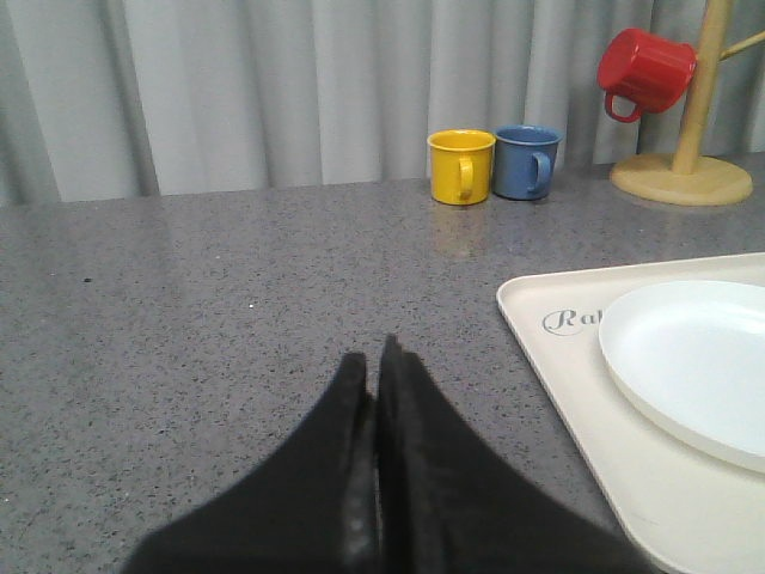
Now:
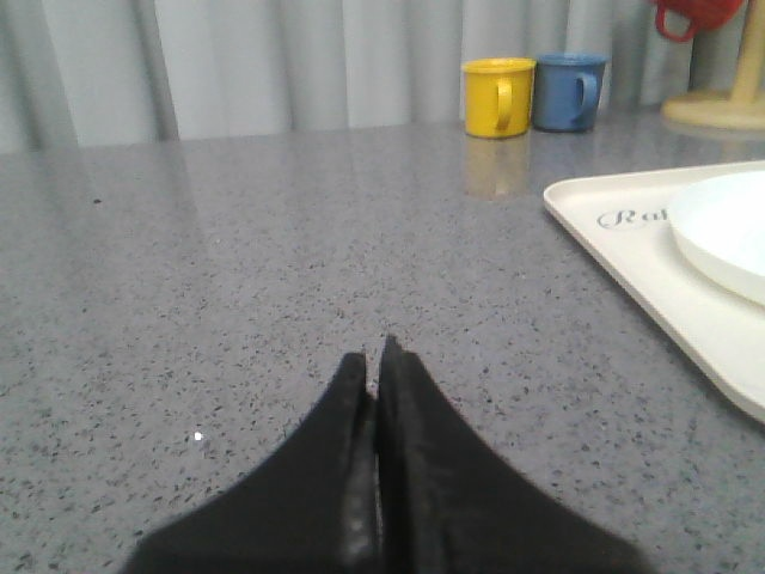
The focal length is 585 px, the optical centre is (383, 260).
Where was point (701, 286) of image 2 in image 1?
[621, 407]
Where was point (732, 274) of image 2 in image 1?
[644, 406]
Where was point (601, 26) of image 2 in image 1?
[558, 96]
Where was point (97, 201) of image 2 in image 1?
[87, 280]
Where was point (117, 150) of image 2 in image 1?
[100, 208]
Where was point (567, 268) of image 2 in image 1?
[512, 381]
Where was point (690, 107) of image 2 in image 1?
[636, 176]
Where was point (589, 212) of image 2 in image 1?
[536, 311]
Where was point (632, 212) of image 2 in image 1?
[573, 312]
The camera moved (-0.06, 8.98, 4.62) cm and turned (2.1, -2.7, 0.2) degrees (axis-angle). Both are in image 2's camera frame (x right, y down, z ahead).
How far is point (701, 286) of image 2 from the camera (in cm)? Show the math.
Match in image 1: (621, 407)
Lens distortion: small
With the camera's turn undone = (621, 407) rotated by (-2.1, 2.7, -0.2) degrees = (657, 432)
Shift in y = 432 - 286 = 146 px
Pixels from centre = 432 - 260 = 172 px
Depth = (focal length * move down - pixels from centre * move ahead) / shift = (585 * 8.98 - 172 * 4.62) / 146 = (5253.3 - 794.64) / 146 = 4458.66 / 146 = 30.5 cm
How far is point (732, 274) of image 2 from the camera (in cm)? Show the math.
Match in image 1: (644, 406)
Lens distortion: small
With the camera's turn undone = (644, 406) rotated by (-2.1, 2.7, -0.2) degrees = (681, 432)
Shift in y = 432 - 274 = 158 px
Pixels from centre = 432 - 260 = 172 px
Depth = (focal length * move down - pixels from centre * move ahead) / shift = (585 * 8.98 - 172 * 4.62) / 158 = (5253.3 - 794.64) / 158 = 4458.66 / 158 = 28.2 cm
